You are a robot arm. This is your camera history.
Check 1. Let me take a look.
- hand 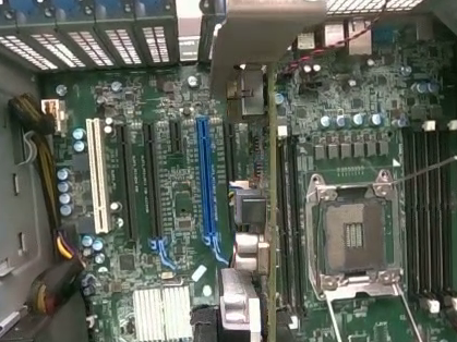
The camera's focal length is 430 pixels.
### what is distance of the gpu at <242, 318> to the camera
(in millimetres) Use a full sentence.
From where the picture was taken, the gpu at <242, 318> is about 122 millimetres away.

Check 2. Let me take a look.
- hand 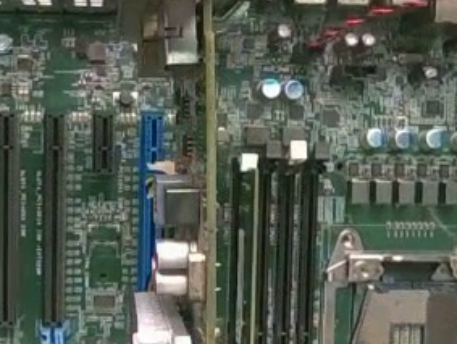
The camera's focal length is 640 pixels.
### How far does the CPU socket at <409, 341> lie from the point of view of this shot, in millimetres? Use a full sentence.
The CPU socket at <409, 341> is at a depth of 298 millimetres.

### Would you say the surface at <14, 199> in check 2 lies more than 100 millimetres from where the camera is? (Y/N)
Y

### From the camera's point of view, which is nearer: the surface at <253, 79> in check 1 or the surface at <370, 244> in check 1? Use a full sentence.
In the depth comparison of the surface at <253, 79> in check 1 and the surface at <370, 244> in check 1, the closer one is the surface at <253, 79> in check 1.

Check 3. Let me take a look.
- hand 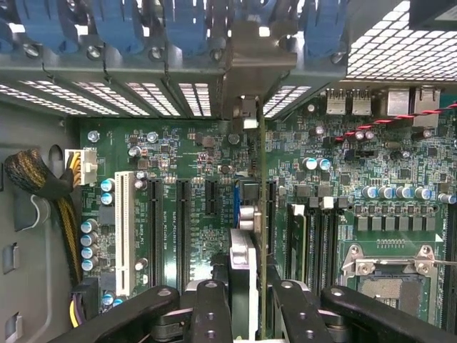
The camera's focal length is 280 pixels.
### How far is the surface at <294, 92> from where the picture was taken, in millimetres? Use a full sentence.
The picture puts the surface at <294, 92> at a depth of 121 millimetres.

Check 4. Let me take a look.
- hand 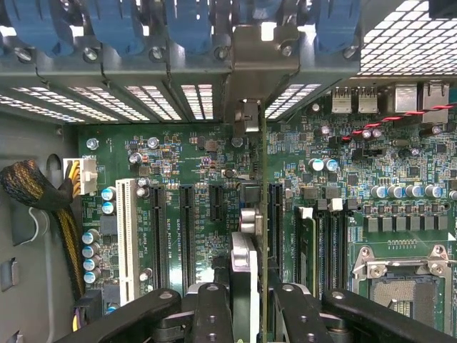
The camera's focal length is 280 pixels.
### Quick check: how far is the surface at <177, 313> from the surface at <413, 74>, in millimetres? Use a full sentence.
Measured point to point, the surface at <177, 313> and the surface at <413, 74> are 179 millimetres apart.

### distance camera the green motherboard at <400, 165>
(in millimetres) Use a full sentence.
From the lens, the green motherboard at <400, 165> is about 204 millimetres away.

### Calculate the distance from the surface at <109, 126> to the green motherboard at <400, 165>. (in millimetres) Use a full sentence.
The 3D distance between the surface at <109, 126> and the green motherboard at <400, 165> comes to 210 millimetres.

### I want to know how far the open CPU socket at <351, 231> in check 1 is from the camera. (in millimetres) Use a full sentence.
The depth of the open CPU socket at <351, 231> in check 1 is 347 millimetres.

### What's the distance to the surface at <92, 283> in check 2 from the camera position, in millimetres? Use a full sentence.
The surface at <92, 283> in check 2 sits 269 millimetres from the camera.

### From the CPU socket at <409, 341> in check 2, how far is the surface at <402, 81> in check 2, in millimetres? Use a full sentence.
In the real scene, the CPU socket at <409, 341> in check 2 and the surface at <402, 81> in check 2 are separated by 115 millimetres, point to point.

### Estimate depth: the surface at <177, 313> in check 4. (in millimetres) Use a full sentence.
From where the picture was taken, the surface at <177, 313> in check 4 is about 94 millimetres away.

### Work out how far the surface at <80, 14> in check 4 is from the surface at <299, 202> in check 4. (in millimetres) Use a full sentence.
As the crow flies, the surface at <80, 14> in check 4 to the surface at <299, 202> in check 4 is 167 millimetres.

